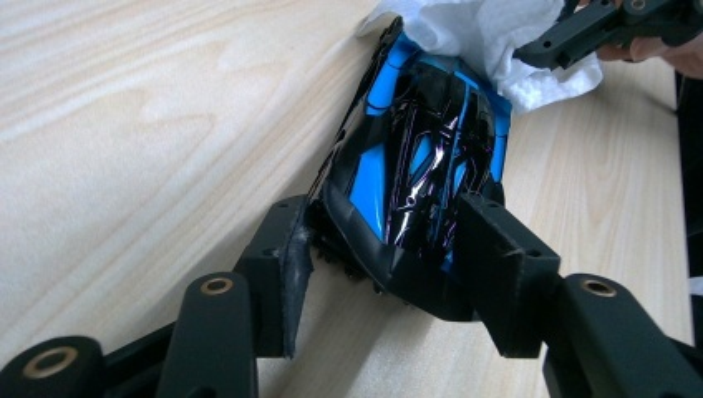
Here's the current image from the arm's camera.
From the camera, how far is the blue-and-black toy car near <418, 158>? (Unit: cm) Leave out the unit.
10.0
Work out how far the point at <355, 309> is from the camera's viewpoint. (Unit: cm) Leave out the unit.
11.8
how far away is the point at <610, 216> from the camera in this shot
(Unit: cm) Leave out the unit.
19.9
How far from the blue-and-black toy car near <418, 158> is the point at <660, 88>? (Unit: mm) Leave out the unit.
345
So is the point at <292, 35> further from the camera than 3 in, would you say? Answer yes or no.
yes
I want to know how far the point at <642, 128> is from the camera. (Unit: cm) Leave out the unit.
26.5
